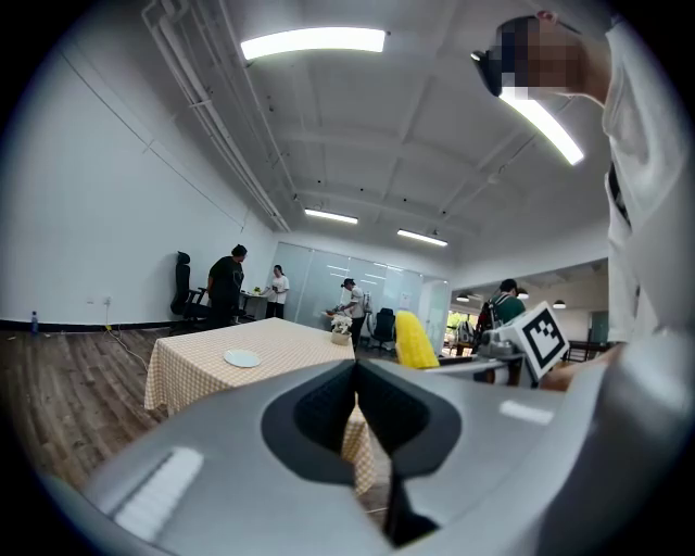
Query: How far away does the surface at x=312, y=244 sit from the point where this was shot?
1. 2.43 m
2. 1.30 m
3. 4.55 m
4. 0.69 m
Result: 3
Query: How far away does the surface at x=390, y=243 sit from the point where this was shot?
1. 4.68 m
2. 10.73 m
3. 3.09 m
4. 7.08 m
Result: 1
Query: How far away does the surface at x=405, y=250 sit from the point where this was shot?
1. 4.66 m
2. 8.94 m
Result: 1
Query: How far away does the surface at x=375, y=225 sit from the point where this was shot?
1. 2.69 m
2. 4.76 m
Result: 2
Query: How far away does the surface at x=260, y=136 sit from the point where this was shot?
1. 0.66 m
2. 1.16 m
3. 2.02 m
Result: 3
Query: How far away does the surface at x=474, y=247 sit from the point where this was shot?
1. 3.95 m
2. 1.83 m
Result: 1
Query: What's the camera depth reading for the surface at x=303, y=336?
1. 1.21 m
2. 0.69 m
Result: 1
